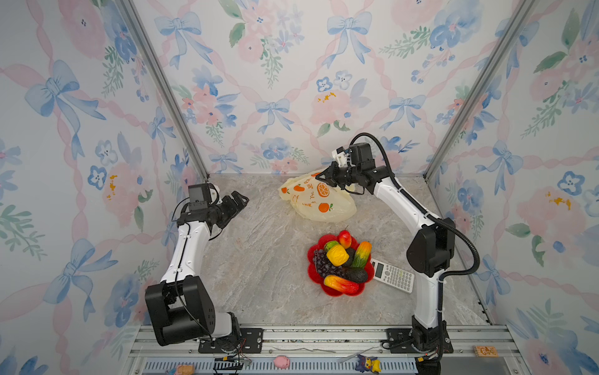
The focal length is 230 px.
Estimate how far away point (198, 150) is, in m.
1.159
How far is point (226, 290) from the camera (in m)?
0.862
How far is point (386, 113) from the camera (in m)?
1.020
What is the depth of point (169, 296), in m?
0.448
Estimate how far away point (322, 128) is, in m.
1.079
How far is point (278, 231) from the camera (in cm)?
102.9
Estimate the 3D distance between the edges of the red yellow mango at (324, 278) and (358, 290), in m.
0.122
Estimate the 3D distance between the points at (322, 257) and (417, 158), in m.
0.756
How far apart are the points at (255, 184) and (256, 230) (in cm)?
28.2
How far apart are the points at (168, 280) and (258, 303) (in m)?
0.463
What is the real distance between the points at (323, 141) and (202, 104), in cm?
55.4
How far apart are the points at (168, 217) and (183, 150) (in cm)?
33.2
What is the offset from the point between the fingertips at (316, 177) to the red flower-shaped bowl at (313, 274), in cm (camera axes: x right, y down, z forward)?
-1.2, 36.3, -1.4
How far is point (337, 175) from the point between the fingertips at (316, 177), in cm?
10.7
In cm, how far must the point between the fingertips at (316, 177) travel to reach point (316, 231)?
27.2
